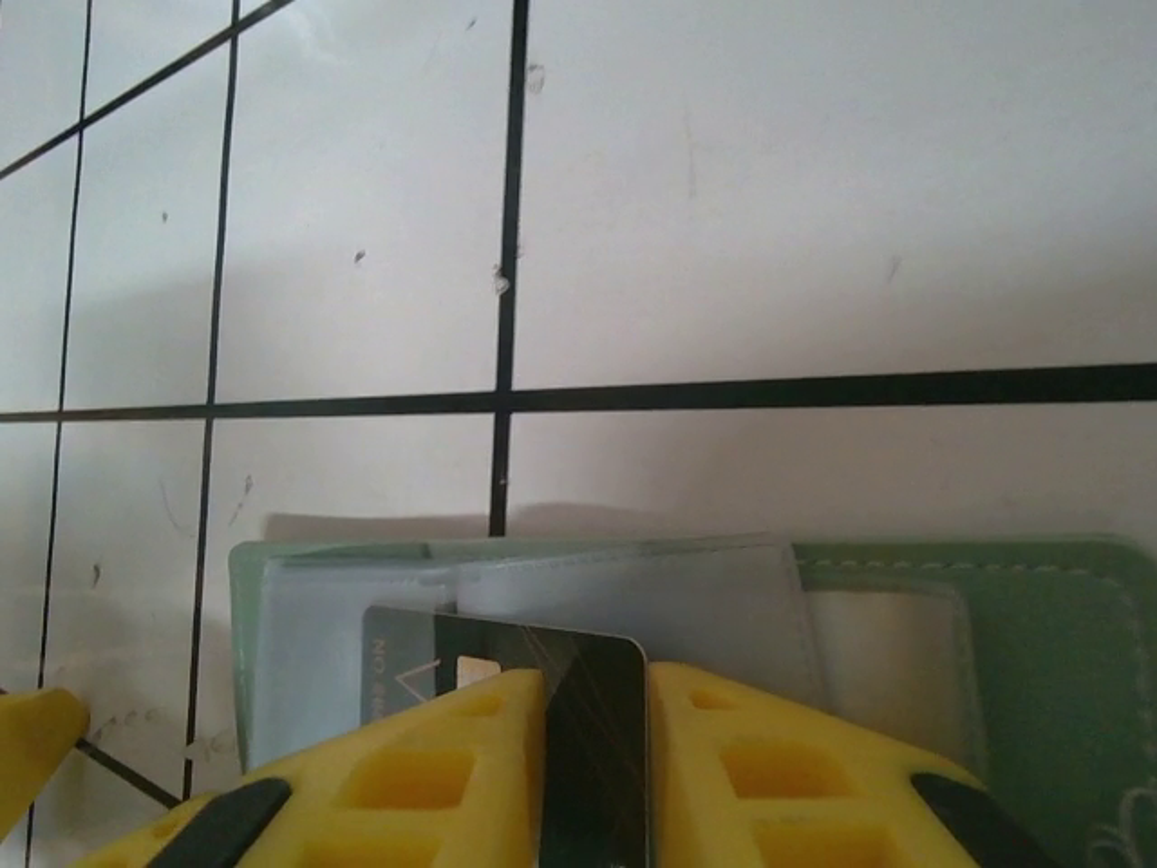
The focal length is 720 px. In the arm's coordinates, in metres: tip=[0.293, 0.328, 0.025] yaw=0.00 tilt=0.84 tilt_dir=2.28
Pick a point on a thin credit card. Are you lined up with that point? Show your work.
Thin credit card: at (420, 655)
Spot straight below the gripper: (606, 701)
Offset right in the picture ~ -0.037 m
Offset up in the picture ~ 0.003 m
Picture right, in the arm's axes = (cos(yaw), sin(yaw)) = (cos(0.00), sin(0.00)) = (1.000, 0.000)
Picture up, in the arm's axes = (-sin(yaw), cos(yaw)) = (0.000, 1.000)
Move = offset right * picture right + offset up * picture up = -0.037 * (1.000, 0.000) + 0.003 * (0.000, 1.000) = (-0.037, 0.003) m
New position = tip + move = (0.293, 0.328) + (-0.037, 0.003) = (0.256, 0.331) m
Length of the move = sqrt((-0.037)**2 + 0.003**2) = 0.037 m
Lined up (within 0.02 m)? 0.037 >= 0.02, so no
